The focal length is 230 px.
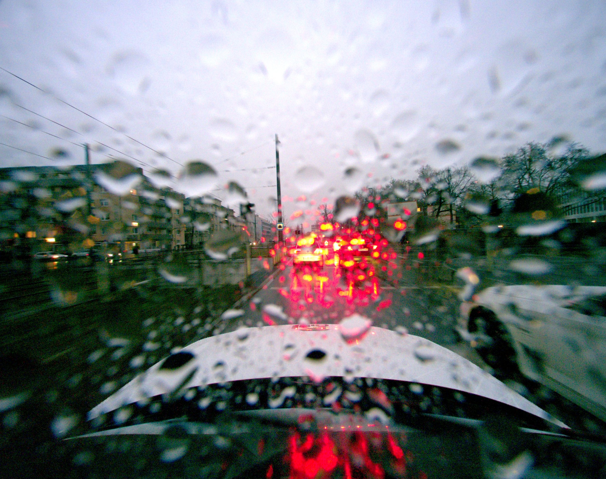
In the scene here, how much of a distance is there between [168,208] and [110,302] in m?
62.1

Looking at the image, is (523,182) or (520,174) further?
(523,182)

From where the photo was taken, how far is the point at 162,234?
5596cm

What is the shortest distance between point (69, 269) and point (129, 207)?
40.3 meters

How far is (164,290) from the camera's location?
22.5ft

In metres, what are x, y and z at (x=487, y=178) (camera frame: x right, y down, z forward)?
(46.04, -14.97, 57.89)

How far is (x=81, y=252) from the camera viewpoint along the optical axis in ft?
132

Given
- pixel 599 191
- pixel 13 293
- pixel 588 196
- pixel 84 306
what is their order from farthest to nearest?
pixel 588 196 > pixel 599 191 > pixel 13 293 > pixel 84 306

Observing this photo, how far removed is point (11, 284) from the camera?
9694mm

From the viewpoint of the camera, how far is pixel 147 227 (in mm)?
51879

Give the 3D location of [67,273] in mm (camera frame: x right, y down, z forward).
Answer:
(-14239, 2075, 13480)

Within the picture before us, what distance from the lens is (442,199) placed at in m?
30.3

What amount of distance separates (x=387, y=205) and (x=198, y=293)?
166 feet

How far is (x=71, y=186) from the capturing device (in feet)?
149

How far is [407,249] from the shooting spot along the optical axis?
1304 inches

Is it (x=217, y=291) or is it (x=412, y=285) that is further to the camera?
(x=412, y=285)

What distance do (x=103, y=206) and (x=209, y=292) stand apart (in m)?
54.2

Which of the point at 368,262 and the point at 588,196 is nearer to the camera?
the point at 368,262

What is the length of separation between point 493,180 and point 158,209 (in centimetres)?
7522

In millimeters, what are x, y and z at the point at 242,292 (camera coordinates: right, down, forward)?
(-1823, 1492, 6369)

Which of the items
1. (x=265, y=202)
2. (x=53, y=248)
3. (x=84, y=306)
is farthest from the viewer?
(x=53, y=248)

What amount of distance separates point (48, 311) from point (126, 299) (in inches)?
52.6

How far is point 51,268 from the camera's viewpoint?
14.1m
